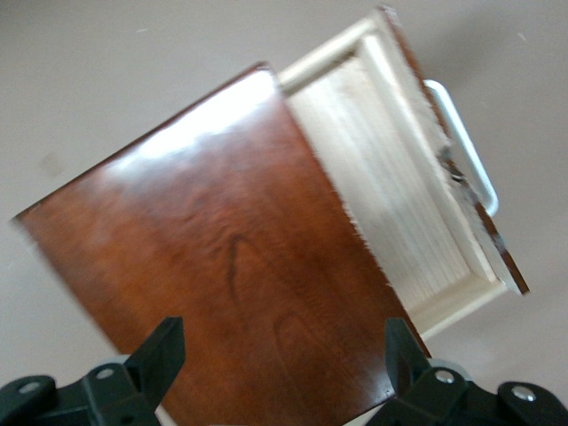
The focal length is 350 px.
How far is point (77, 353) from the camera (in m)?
0.546
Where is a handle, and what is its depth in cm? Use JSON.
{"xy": [488, 195], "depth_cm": 38.3}
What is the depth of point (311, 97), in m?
0.380
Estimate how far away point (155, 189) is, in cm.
29.8
